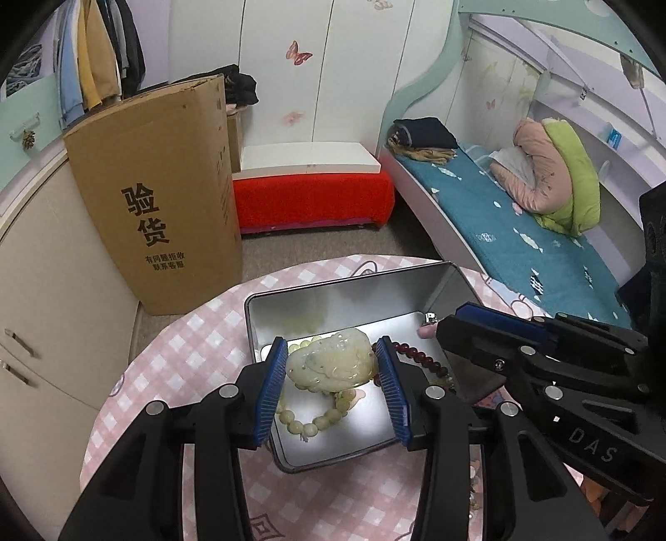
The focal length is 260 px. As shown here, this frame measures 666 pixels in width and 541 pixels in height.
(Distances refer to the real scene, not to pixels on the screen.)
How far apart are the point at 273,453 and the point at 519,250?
1051 mm

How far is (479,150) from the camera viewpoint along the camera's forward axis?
4.307 ft

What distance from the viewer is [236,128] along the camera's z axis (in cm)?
82.4

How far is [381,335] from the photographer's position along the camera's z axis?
0.204 meters

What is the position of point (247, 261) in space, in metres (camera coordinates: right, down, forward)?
(-0.414, -0.082, 1.180)

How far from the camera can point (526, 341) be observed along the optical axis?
0.282ft

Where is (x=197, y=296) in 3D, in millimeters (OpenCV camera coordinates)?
(-535, 67, 903)

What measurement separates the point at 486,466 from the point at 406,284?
5.25 inches

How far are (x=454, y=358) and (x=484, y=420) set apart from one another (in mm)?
132

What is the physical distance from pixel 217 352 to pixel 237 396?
125 millimetres

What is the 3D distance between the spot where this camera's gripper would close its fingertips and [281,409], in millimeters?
68

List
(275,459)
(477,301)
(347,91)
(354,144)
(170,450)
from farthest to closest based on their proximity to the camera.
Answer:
(354,144) > (347,91) > (477,301) > (275,459) > (170,450)

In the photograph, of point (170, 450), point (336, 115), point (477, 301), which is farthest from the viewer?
point (336, 115)

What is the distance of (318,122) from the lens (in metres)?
1.186

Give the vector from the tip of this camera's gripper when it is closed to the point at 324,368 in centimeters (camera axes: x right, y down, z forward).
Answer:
(-0.5, 0.7, -1.4)

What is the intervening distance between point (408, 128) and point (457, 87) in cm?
53.3

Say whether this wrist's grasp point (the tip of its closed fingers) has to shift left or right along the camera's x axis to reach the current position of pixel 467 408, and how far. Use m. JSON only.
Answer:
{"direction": "right", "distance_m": 0.044}

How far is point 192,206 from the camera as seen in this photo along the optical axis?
623 mm

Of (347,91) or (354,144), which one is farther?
(354,144)

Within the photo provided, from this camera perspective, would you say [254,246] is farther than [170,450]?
Yes

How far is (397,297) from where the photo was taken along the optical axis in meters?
0.187

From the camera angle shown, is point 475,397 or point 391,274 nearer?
point 475,397

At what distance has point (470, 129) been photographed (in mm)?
1323

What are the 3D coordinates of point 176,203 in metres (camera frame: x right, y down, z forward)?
(-0.439, -0.211, 0.597)

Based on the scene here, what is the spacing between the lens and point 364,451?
0.093 metres

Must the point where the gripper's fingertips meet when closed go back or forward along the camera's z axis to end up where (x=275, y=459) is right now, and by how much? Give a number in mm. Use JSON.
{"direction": "back", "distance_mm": 44}

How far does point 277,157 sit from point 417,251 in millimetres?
874
